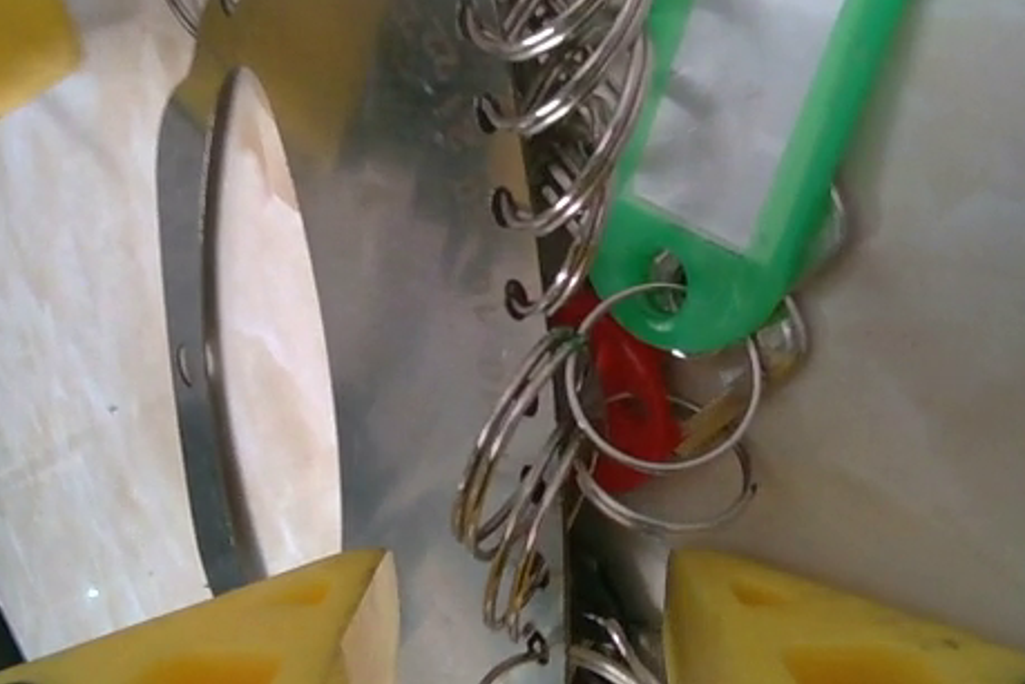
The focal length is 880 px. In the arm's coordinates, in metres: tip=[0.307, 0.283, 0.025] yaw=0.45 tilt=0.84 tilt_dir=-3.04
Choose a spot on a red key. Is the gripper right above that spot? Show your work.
Red key: pixel (621, 387)
Spot straight below the gripper: (561, 576)
Offset right in the picture ≈ 0.006 m
Offset up in the picture ≈ 0.022 m
Picture right, in the arm's axes = (cos(yaw), sin(yaw)) = (cos(0.45), sin(0.45)) = (0.900, 0.435)
Picture up, in the arm's axes = (-sin(yaw), cos(yaw)) = (-0.435, 0.900)
Move = offset right · picture right + offset up · picture up = 0.006 · (0.900, 0.435) + 0.022 · (-0.435, 0.900) = (-0.004, 0.022) m
Target = tip + move = (0.307, 0.283) + (-0.004, 0.022) = (0.303, 0.305) m
Length of the move = √((-0.004)² + 0.022²) = 0.022 m
Lined up (within 0.02 m)? 0.022 ≥ 0.02, so no
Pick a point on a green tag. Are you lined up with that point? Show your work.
Green tag: pixel (751, 74)
Spot straight below the gripper: (561, 576)
Offset right in the picture ≈ 0.019 m
Offset up in the picture ≈ 0.054 m
Picture right, in the arm's axes = (cos(yaw), sin(yaw)) = (cos(0.45), sin(0.45)) = (0.900, 0.435)
Picture up, in the arm's axes = (-sin(yaw), cos(yaw)) = (-0.435, 0.900)
Move = offset right · picture right + offset up · picture up = 0.019 · (0.900, 0.435) + 0.054 · (-0.435, 0.900) = (-0.006, 0.057) m
Target = tip + move = (0.307, 0.283) + (-0.006, 0.057) = (0.301, 0.340) m
Length of the move = √((-0.006)² + 0.057²) = 0.057 m
Lined up (within 0.02 m)? 0.057 ≥ 0.02, so no
